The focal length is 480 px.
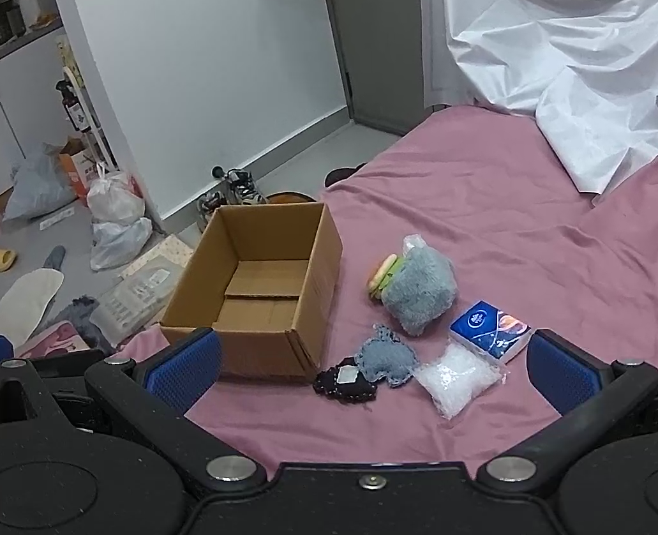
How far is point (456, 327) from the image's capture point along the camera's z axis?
1.489 ft

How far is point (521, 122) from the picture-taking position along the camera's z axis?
716 mm

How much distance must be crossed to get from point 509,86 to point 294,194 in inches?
35.33

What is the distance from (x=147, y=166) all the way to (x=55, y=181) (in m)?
0.743

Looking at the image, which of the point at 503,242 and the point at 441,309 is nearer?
the point at 441,309

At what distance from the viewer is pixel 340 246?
0.564 metres

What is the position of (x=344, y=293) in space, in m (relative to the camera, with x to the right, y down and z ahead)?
(0.018, 0.031, 0.553)

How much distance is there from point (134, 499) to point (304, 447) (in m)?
0.387

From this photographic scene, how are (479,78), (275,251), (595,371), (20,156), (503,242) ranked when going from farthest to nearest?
(20,156) → (479,78) → (275,251) → (503,242) → (595,371)

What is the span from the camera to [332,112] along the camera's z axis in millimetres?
1768

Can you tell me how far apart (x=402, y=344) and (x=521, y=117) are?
0.490 m

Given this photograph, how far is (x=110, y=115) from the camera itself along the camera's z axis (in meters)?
1.255

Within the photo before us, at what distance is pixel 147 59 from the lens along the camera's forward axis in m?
1.216

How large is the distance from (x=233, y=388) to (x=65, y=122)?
6.956ft

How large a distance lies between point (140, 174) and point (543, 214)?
3.918 feet

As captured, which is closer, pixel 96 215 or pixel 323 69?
pixel 96 215

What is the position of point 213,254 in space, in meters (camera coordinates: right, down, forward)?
(-0.138, -0.014, 0.560)

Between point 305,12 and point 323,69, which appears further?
point 323,69

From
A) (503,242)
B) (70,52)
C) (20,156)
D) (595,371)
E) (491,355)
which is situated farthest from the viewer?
(20,156)

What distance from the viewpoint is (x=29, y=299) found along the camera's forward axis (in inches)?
54.71

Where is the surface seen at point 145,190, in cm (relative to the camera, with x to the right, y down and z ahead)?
(-58.1, -23.0, 141.3)

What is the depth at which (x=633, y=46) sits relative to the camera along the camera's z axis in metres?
0.649

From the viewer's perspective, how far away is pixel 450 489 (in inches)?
2.20
